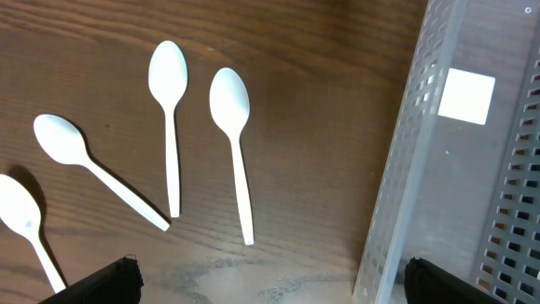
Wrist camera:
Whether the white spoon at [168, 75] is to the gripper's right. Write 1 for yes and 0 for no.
0
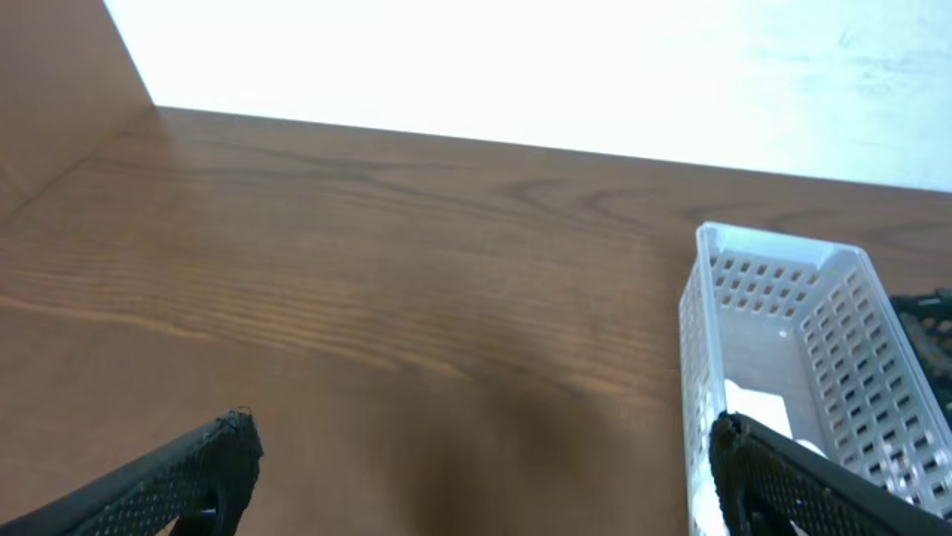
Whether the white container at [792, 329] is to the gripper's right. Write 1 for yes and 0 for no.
1
